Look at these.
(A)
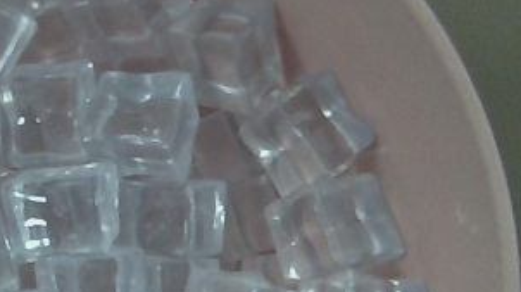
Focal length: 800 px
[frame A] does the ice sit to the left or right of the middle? left
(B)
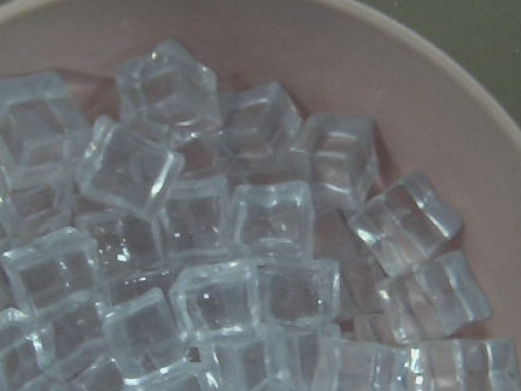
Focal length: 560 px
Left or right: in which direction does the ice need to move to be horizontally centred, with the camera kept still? left
